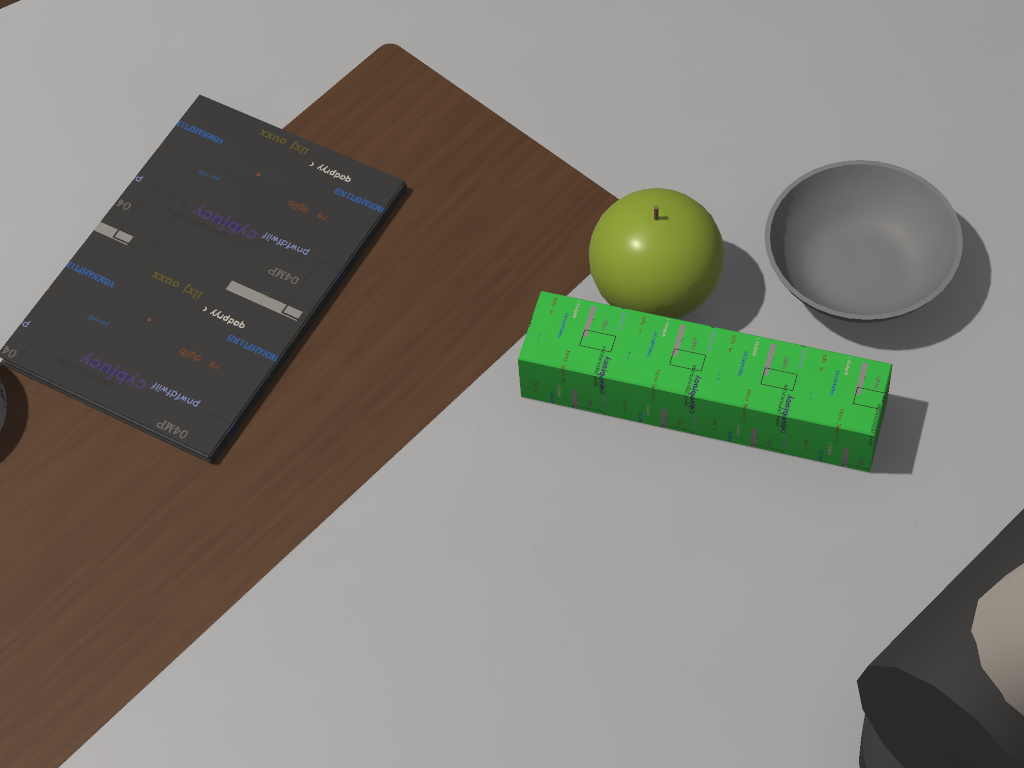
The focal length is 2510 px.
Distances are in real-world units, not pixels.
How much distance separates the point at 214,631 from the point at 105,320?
0.21 meters

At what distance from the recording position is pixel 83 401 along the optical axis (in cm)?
140.9

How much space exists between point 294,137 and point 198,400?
0.19 meters

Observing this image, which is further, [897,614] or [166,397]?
[166,397]

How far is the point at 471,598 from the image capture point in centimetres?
133.0

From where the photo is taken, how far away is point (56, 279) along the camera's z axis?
1.45 m

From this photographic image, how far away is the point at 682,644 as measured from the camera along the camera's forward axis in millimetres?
1309

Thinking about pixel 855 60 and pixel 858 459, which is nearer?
pixel 858 459

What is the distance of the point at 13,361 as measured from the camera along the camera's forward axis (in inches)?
55.72

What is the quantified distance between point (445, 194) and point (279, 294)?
0.12 meters

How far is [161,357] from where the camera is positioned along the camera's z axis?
1.41 metres

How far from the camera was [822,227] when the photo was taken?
4.726ft

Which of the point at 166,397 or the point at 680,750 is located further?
the point at 166,397

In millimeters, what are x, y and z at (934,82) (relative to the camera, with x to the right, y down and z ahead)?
(253, -181, 1502)

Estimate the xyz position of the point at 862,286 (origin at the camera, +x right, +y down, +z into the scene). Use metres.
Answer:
(0.199, -0.055, 1.420)

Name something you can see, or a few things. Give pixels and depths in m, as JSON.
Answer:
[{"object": "bowl", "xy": [863, 240], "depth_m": 1.437}]

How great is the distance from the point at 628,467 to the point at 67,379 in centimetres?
31.9

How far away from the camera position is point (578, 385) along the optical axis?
4.490 feet
